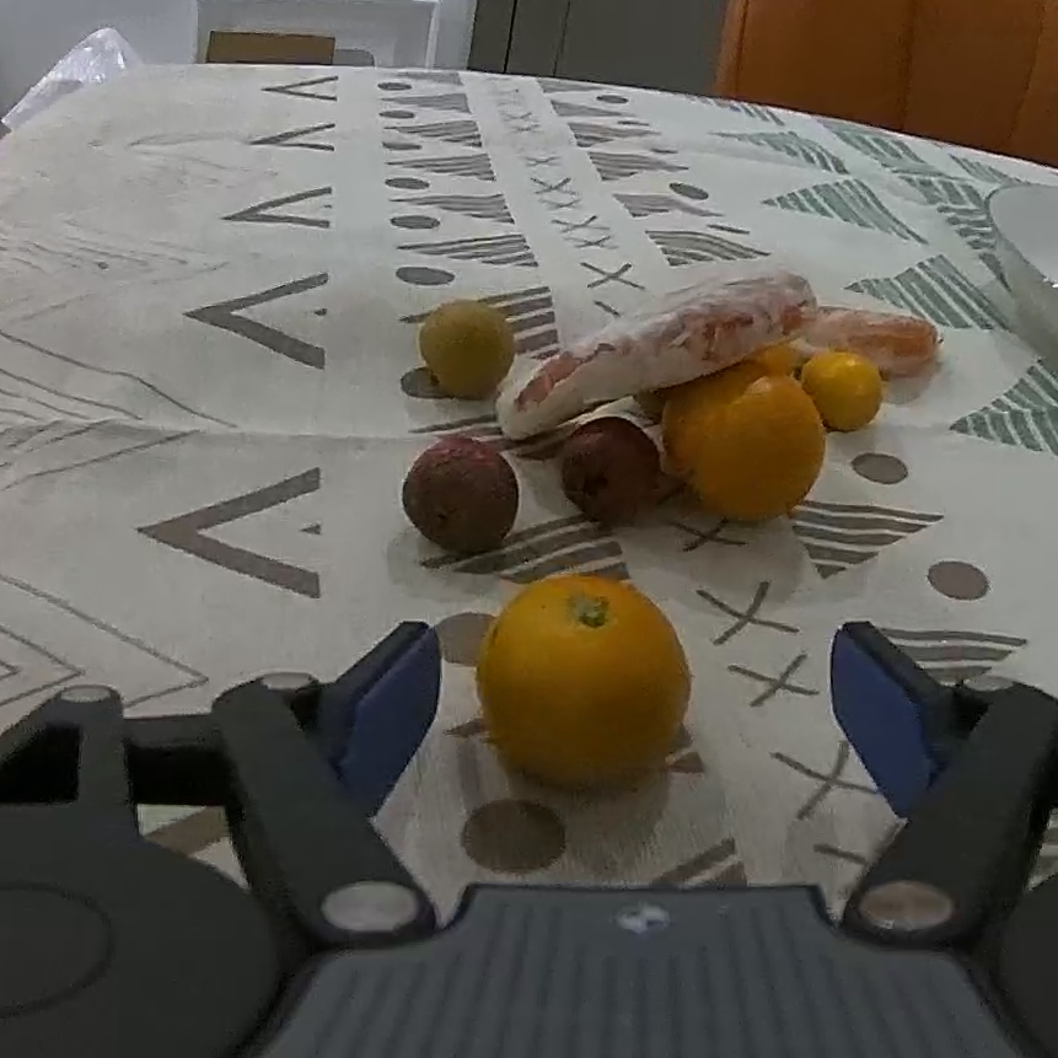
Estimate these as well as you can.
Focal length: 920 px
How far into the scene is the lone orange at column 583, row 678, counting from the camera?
The lone orange at column 583, row 678 sits 0.148 meters from the camera.
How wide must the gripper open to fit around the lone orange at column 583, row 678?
Side to side, the width of the lone orange at column 583, row 678 is about 0.038 meters.
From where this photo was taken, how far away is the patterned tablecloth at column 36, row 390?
Judging by eye, the patterned tablecloth at column 36, row 390 is 0.213 meters from the camera.
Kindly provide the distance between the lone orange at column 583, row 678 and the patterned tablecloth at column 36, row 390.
The distance from the lone orange at column 583, row 678 to the patterned tablecloth at column 36, row 390 is 0.179 meters.
